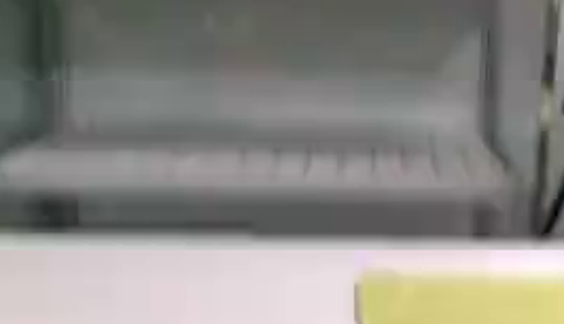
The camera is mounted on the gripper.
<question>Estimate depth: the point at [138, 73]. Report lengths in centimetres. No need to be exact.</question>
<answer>155</answer>
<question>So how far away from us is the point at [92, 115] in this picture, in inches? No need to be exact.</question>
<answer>62</answer>
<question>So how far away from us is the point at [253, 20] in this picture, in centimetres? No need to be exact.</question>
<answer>150</answer>
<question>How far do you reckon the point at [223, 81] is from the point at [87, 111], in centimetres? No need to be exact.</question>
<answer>29</answer>
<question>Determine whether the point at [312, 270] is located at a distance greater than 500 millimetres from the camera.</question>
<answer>yes</answer>
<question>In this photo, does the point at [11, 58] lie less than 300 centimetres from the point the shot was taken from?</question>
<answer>yes</answer>
